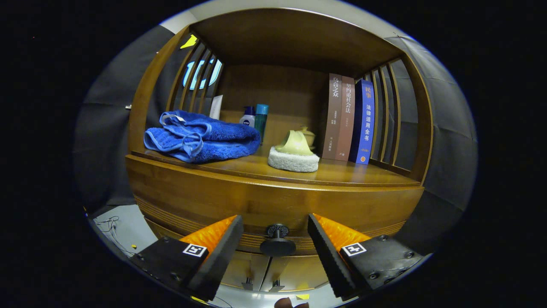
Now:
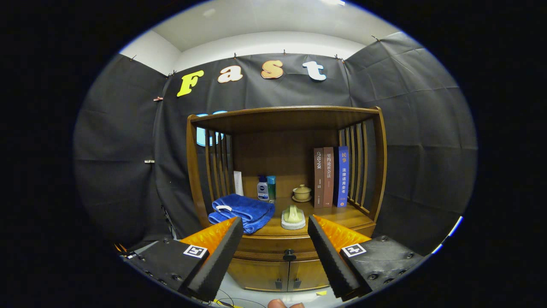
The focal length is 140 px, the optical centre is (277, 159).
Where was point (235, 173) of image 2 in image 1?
[214, 99]
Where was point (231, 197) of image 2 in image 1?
[195, 115]
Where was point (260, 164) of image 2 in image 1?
[251, 97]
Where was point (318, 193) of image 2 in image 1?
[330, 134]
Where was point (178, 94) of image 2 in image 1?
[182, 45]
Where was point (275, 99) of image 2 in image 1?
hidden
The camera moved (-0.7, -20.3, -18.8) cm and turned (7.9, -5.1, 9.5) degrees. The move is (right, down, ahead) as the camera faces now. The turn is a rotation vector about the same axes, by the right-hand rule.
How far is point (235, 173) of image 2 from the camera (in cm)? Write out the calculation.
In image 1: (214, 99)
Lens distortion: too large to triangulate
Estimated depth: about 60.8 cm
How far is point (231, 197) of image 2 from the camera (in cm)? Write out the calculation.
In image 1: (195, 115)
Lens distortion: too large to triangulate
Estimated depth: about 47.4 cm
